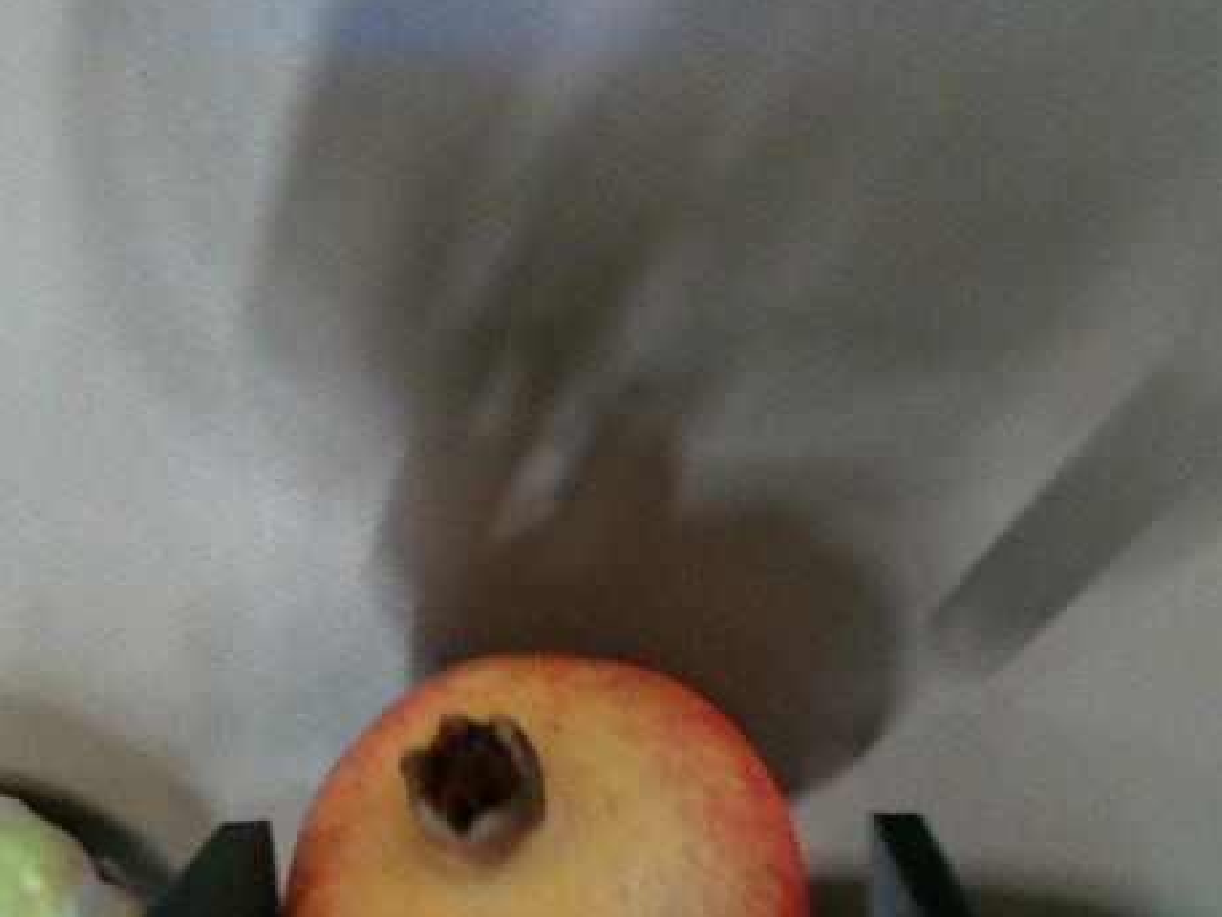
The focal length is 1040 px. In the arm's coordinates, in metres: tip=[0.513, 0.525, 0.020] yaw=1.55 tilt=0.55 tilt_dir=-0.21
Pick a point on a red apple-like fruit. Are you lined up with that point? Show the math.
Red apple-like fruit: at (546, 886)
Where the gripper would land: (595, 731)
Error right in the image ≈ 0.001 m
Error up in the image ≈ 0.029 m, ignoring height (the point only appears below the landing spot because of the viewpoint)
Image right, in the arm's axes = (cos(yaw), sin(yaw)) = (cos(1.55), sin(1.55)) = (0.021, 1.000)
Image up, in the arm's axes = (-sin(yaw), cos(yaw)) = (-1.000, 0.021)
Move = error right * image right + error up * image up = 0.001 * (0.021, 1.000) + 0.029 * (-1.000, 0.021) = (-0.029, 0.002) m
Target = tip + move = (0.513, 0.525) + (-0.029, 0.002) = (0.484, 0.527) m
Distance to move = sqrt((-0.029)^2 + 0.002^2) = 0.029 m
Lined up (within 0.02 m)? 0.029 >= 0.02, so no
